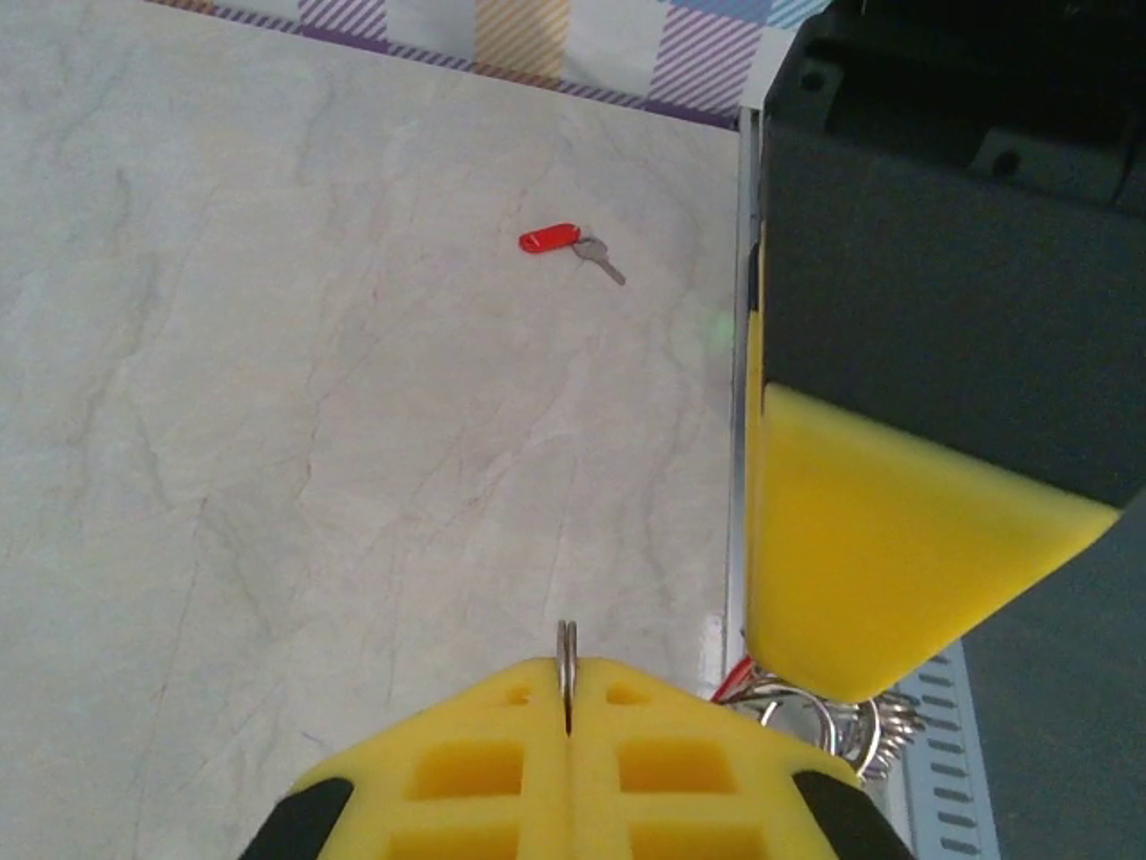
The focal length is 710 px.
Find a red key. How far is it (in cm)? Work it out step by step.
Location: (555, 237)
Endpoints: (520, 245), (579, 231)
Apparent span = sqrt((579 - 520)^2 + (245 - 231)^2) = 61 px
Actual span: about 4.7 cm
Depth = focal length * actual span / apparent span = 710 * 4.7 / 61 = 54.7 cm
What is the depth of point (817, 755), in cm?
6.6
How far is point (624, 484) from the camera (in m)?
0.407
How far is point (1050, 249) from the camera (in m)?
0.071
